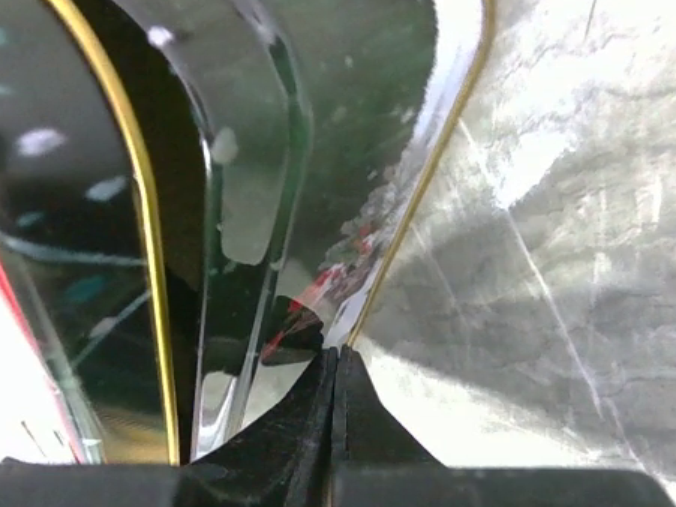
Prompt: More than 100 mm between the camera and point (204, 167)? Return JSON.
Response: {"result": false}

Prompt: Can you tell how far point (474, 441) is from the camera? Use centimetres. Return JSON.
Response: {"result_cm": 14.6}

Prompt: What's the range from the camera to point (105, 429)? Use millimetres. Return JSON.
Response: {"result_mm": 116}

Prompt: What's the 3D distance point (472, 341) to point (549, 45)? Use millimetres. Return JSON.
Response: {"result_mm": 65}

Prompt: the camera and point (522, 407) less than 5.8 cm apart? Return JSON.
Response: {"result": false}

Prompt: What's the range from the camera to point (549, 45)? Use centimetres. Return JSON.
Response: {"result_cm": 8.8}

